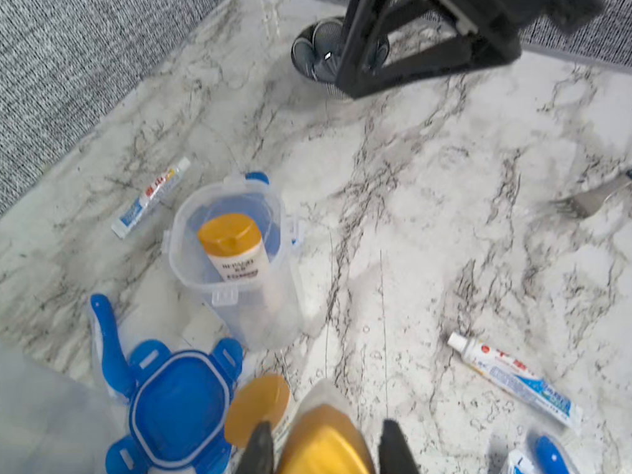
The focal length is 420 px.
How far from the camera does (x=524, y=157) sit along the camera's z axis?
433 mm

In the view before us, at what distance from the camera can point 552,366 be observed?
33.9 centimetres

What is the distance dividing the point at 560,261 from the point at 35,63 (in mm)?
597

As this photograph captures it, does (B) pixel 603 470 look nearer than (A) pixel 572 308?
Yes

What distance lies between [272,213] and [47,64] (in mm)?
405

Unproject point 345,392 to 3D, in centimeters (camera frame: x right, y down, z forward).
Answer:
(2.4, 11.5, 34.5)

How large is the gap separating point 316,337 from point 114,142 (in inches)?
13.37

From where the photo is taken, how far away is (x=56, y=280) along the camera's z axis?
0.42m

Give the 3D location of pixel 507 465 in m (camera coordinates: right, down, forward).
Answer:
(0.133, 0.147, 0.303)

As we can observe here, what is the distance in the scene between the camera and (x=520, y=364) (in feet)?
1.07

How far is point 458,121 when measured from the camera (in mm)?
464

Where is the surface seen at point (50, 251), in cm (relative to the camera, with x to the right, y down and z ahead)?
(-27.6, 1.3, 43.5)

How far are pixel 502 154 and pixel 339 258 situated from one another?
205mm

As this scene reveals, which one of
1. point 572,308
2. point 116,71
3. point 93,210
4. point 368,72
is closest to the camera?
point 368,72

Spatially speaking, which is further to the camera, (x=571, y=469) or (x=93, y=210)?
(x=93, y=210)

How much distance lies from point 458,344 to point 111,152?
0.43 meters

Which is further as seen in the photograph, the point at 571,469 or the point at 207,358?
the point at 207,358

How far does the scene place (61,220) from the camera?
17.85 inches

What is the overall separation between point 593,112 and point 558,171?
9.5 centimetres

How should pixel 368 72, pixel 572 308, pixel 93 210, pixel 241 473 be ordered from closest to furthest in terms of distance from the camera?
pixel 241 473, pixel 368 72, pixel 572 308, pixel 93 210

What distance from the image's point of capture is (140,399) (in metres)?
0.35

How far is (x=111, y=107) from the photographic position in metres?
0.53

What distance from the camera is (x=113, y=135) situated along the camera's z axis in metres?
0.51
